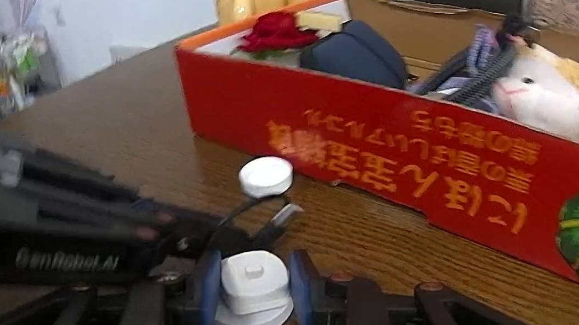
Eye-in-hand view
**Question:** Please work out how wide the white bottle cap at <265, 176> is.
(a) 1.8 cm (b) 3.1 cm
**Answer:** b

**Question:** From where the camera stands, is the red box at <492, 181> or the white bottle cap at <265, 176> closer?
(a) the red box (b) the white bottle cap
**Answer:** a

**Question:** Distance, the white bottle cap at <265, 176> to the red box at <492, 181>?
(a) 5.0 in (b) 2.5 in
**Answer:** a

